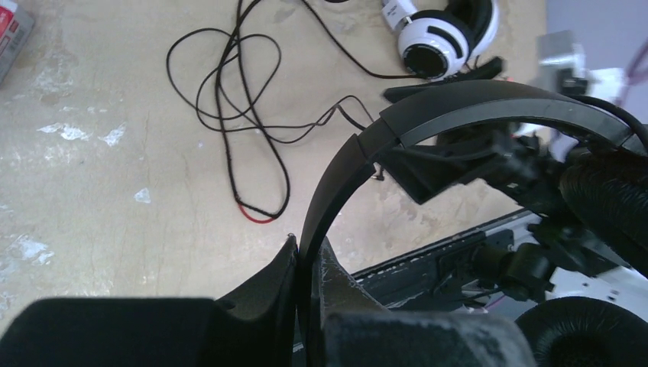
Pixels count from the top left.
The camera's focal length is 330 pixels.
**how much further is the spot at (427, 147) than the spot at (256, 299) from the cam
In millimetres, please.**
215mm

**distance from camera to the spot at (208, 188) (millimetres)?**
398mm

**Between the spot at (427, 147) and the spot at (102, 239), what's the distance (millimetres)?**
351mm

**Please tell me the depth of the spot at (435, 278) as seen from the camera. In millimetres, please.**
576mm

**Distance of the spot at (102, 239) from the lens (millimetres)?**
353mm

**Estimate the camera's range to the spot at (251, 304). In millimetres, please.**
75mm

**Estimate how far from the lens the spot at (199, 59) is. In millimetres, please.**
379mm

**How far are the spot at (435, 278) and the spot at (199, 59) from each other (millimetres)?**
499mm

